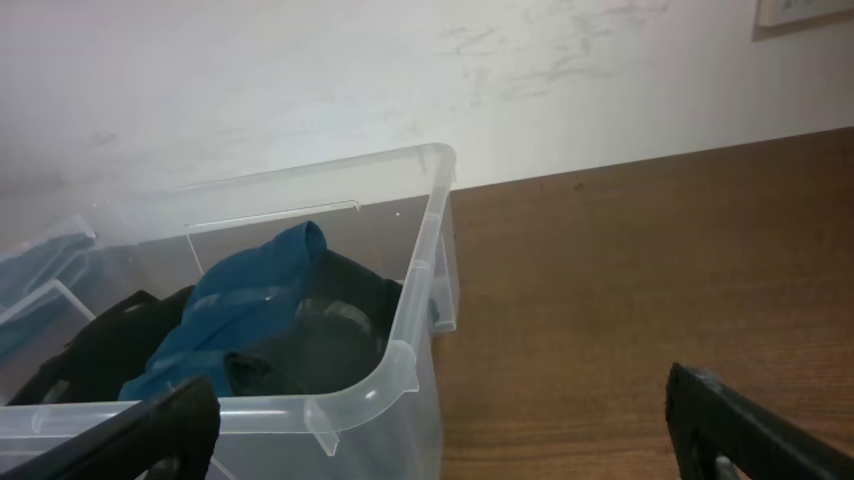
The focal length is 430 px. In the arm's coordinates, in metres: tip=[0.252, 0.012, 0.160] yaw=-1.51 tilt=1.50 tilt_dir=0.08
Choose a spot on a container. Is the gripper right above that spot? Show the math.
Container: pixel (383, 406)
Going straight down, the gripper lands: below the image
Gap right in the image ≈ -0.024 m
Gap up in the image ≈ 0.039 m
Image right, in the arm's axes = (cos(yaw), sin(yaw)) = (cos(-1.51), sin(-1.51)) = (0.061, -0.998)
Image up, in the arm's axes = (-sin(yaw), cos(yaw)) = (0.998, 0.061)
Move = gap right × image right + gap up × image up = -0.024 × (0.061, -0.998) + 0.039 × (0.998, 0.061) = (0.037, 0.026) m
Goal = tip + move = (0.252, 0.012) + (0.037, 0.026) = (0.289, 0.038) m
Length of the move = √(0.037² + 0.026²) = 0.045 m
Lined up (within 0.02 m)? 0.045 ≥ 0.02, so no
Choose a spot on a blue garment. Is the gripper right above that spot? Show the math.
Blue garment: pixel (247, 294)
Going straight down, the gripper lands: below the image
Gap right in the image ≈ -0.165 m
Gap up in the image ≈ 0.210 m
Image right, in the arm's axes = (cos(yaw), sin(yaw)) = (cos(-1.51), sin(-1.51)) = (0.061, -0.998)
Image up, in the arm's axes = (-sin(yaw), cos(yaw)) = (0.998, 0.061)
Move = gap right × image right + gap up × image up = -0.165 × (0.061, -0.998) + 0.210 × (0.998, 0.061) = (0.200, 0.177) m
Goal = tip + move = (0.252, 0.012) + (0.200, 0.177) = (0.452, 0.189) m
Length of the move = √(0.200² + 0.177²) = 0.267 m
Lined up (within 0.02 m)? 0.267 ≥ 0.02, so no
